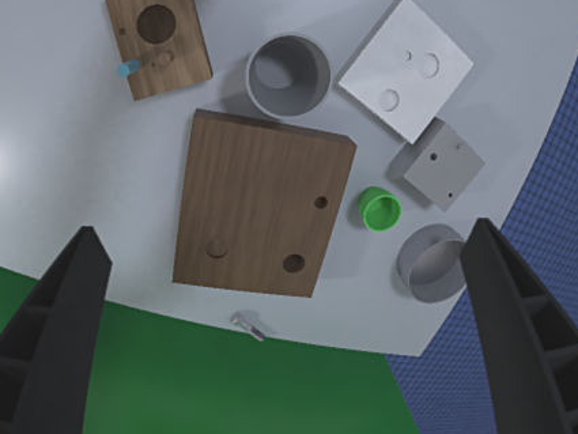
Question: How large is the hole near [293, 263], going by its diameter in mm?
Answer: 28

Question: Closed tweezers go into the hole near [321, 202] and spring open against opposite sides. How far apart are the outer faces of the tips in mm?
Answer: 16

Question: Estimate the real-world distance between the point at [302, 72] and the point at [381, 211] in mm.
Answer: 205

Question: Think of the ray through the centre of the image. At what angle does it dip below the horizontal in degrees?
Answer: 62

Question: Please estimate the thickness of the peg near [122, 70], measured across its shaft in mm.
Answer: 12

